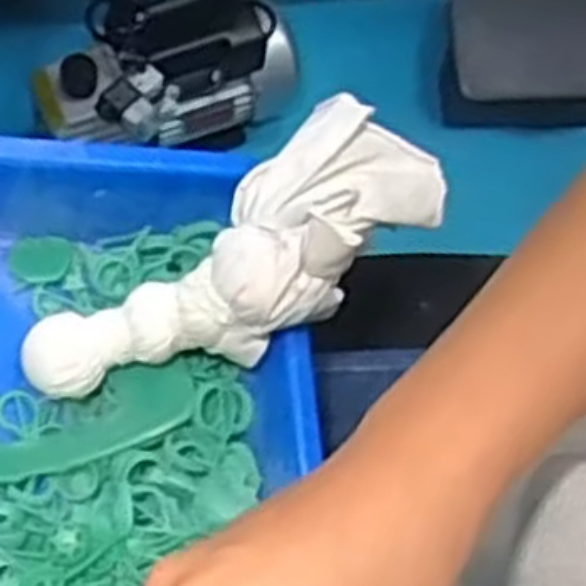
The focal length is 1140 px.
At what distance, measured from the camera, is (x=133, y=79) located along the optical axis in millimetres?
1084

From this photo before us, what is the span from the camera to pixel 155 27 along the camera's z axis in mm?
1083

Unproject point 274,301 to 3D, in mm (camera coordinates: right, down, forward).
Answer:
(-8, 4, 483)

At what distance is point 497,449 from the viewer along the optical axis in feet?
1.057

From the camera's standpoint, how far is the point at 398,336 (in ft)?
2.179

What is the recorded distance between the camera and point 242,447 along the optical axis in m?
0.520

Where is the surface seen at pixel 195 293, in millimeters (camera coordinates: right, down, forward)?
(-43, 0, 500)

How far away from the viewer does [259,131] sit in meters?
1.220

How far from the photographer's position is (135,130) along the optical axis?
107.9 centimetres

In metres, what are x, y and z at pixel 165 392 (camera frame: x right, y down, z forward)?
(-0.059, 0.046, 0.520)

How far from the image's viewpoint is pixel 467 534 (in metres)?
0.305

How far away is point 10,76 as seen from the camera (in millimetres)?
1265

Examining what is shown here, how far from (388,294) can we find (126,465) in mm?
212
